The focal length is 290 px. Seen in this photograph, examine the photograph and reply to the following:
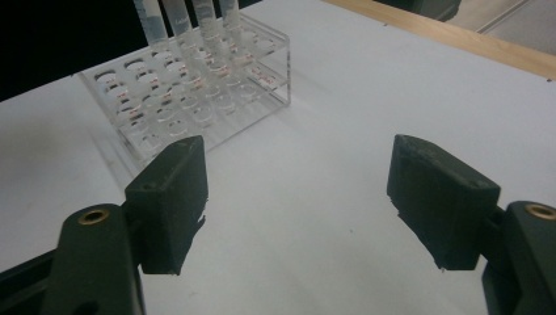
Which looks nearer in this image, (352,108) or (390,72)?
(352,108)

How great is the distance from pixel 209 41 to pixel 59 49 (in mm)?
295

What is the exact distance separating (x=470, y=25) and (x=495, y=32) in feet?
0.470

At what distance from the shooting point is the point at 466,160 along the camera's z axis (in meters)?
0.235

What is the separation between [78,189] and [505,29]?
2.310 metres

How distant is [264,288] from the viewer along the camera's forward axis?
17.8cm

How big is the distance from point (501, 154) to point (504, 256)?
8.84 inches

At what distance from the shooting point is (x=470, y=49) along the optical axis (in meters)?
0.382

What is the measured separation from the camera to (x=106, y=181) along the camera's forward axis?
240mm

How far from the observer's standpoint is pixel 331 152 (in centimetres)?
24.9

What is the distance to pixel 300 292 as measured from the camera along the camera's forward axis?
0.576 ft

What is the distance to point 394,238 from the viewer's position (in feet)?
0.640

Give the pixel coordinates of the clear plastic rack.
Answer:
[190,85]

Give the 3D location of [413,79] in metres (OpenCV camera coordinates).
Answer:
(0.149, -0.085, 0.312)

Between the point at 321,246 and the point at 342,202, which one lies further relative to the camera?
the point at 342,202

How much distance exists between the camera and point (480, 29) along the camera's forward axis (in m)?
1.755

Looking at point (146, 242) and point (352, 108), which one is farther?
point (352, 108)

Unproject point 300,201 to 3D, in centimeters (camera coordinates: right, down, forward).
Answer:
(1.8, 3.4, 21.8)
